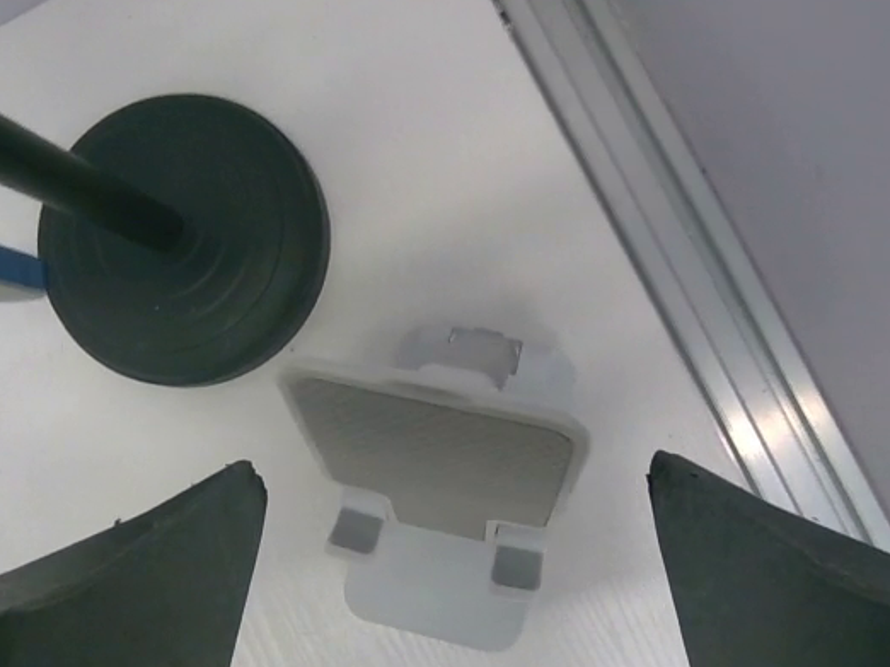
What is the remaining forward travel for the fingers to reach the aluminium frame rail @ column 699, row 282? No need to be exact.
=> about 12 cm
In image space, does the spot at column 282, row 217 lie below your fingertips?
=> no
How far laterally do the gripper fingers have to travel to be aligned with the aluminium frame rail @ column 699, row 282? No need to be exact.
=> right 10 cm
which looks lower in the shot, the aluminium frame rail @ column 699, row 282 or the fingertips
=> the fingertips
